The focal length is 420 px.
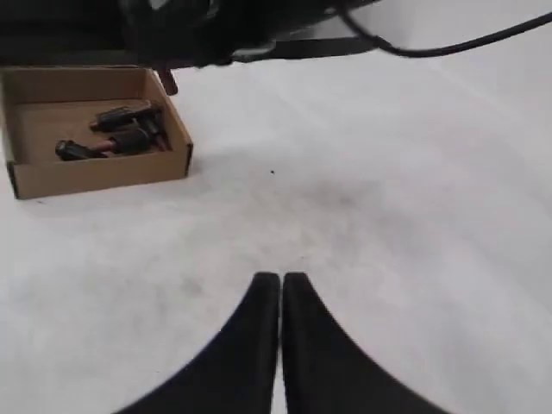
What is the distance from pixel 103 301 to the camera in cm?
30.8

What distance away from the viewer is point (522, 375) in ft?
1.108

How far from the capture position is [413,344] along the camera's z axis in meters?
0.337

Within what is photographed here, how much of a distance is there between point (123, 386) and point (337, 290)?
0.178 m

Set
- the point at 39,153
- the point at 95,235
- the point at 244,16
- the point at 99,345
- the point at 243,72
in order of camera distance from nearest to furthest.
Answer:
1. the point at 244,16
2. the point at 99,345
3. the point at 95,235
4. the point at 39,153
5. the point at 243,72

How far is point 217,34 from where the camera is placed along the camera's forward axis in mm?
235

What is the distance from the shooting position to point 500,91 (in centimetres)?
74.1

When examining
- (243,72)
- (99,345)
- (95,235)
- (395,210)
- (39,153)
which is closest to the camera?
(99,345)

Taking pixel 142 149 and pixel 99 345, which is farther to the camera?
pixel 142 149

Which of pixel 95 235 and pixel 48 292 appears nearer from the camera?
pixel 48 292

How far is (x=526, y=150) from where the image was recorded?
2.086 ft

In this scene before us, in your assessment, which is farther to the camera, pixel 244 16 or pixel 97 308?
pixel 97 308

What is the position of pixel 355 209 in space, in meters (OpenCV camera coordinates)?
(0.083, 0.022, 0.447)

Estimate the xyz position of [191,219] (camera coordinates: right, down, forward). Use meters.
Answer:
(-0.077, 0.028, 0.387)

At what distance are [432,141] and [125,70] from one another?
40.9 cm

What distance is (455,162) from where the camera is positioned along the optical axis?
0.565 meters

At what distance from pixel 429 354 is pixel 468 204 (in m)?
0.224

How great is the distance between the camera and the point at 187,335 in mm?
302

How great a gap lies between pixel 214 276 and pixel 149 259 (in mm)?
54

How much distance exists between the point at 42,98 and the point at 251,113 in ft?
0.770

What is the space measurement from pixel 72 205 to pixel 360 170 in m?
0.308

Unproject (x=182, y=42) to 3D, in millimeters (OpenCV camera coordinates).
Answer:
(-59, -92, 270)

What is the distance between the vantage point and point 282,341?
11.2 cm
